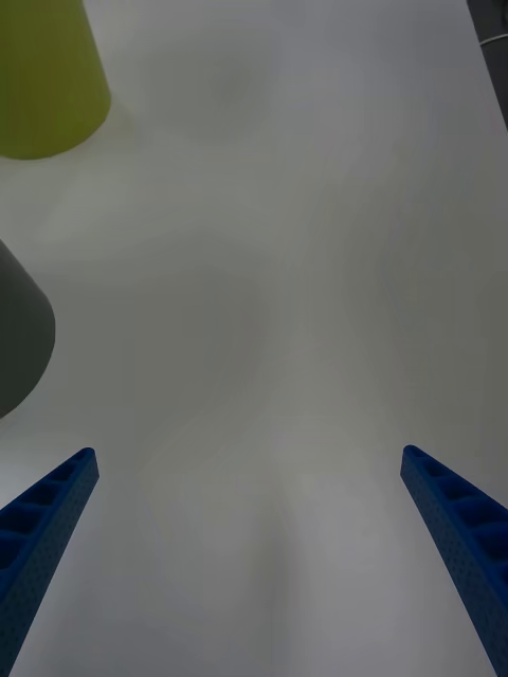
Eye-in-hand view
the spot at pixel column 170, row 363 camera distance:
0.352 m
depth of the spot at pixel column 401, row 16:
0.508 m
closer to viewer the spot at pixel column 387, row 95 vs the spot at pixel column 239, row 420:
the spot at pixel column 239, row 420
